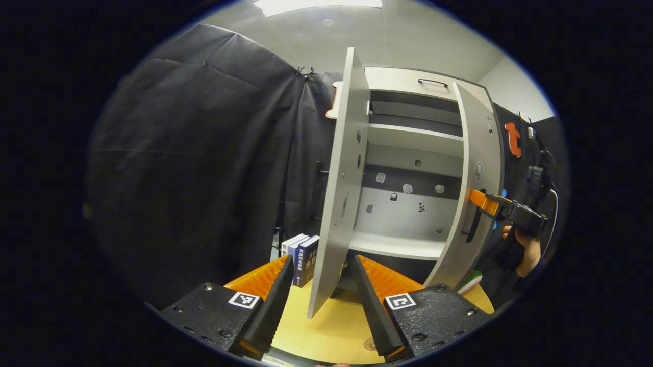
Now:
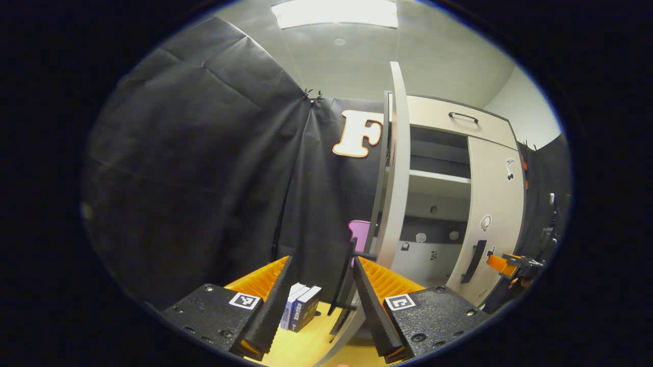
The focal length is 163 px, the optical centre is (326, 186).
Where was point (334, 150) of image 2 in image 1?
[327, 115]
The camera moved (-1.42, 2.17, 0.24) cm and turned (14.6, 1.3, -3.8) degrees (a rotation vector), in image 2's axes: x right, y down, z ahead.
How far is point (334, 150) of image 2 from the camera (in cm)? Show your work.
Same point in image 1: (327, 115)
Lens distortion: too large to triangulate
Depth ≈ 70.9 cm
